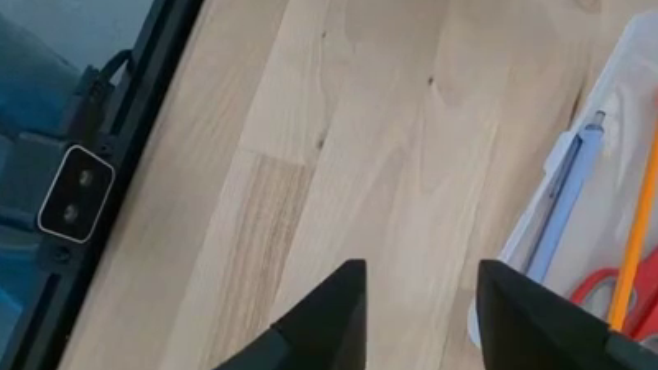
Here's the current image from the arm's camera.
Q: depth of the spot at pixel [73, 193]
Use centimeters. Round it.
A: Close to 26 cm.
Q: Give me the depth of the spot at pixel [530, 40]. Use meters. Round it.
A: Maybe 0.32 m.
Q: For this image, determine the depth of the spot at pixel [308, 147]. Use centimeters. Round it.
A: 31 cm, roughly.
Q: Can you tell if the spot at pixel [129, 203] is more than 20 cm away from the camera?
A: Yes.
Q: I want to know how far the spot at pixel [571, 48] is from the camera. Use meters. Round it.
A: 0.32 m.
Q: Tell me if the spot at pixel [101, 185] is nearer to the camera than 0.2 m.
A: No.
